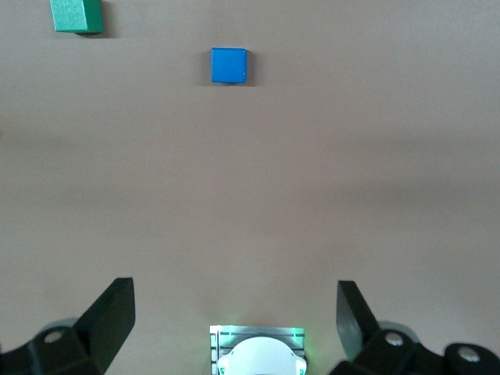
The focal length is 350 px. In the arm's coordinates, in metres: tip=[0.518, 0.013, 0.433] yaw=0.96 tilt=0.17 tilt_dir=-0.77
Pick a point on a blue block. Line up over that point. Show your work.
Blue block: at (227, 60)
Spot straight below the gripper: (259, 125)
Error right in the picture ≈ -0.045 m
Error up in the picture ≈ 0.108 m
Picture right, in the arm's axes = (cos(yaw), sin(yaw)) = (cos(0.96), sin(0.96)) = (0.574, 0.819)
Picture up, in the arm's axes = (-sin(yaw), cos(yaw)) = (-0.819, 0.574)
Move = error right * picture right + error up * picture up = -0.045 * (0.574, 0.819) + 0.108 * (-0.819, 0.574) = (-0.114, 0.025) m
New position = tip + move = (0.518, 0.013) + (-0.114, 0.025) = (0.404, 0.038) m
Length of the move = sqrt((-0.114)^2 + 0.025^2) = 0.117 m
Lined up to begin with (within 0.02 m)? 0.117 >= 0.02, so no
